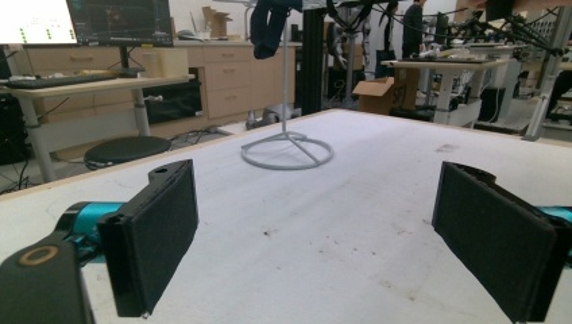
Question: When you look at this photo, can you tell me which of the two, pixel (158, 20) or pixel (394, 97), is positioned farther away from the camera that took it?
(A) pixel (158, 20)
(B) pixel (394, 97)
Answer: B

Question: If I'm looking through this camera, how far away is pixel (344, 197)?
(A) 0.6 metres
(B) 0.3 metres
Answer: B

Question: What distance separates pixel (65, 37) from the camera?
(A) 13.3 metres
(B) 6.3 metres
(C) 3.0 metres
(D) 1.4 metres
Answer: D

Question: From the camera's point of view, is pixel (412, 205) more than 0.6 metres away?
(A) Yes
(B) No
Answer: B

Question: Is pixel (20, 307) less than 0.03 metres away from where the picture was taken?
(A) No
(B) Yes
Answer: A

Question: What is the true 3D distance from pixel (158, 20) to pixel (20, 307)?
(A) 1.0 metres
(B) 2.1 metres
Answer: B

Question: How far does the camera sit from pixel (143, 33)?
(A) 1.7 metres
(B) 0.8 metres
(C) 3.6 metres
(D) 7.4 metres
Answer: A

